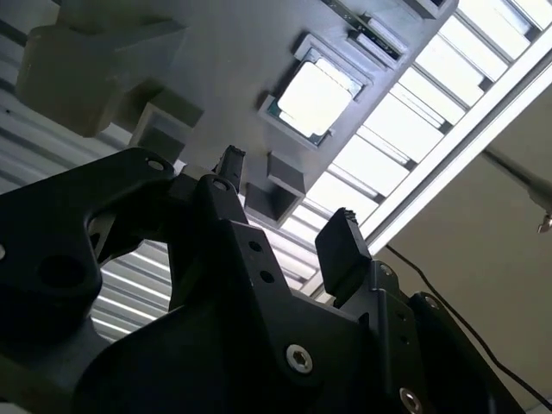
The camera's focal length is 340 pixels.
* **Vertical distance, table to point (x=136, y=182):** 177 mm
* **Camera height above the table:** 257 mm
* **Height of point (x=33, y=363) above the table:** 225 mm
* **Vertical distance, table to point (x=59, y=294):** 217 mm
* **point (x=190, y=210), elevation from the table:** 173 mm
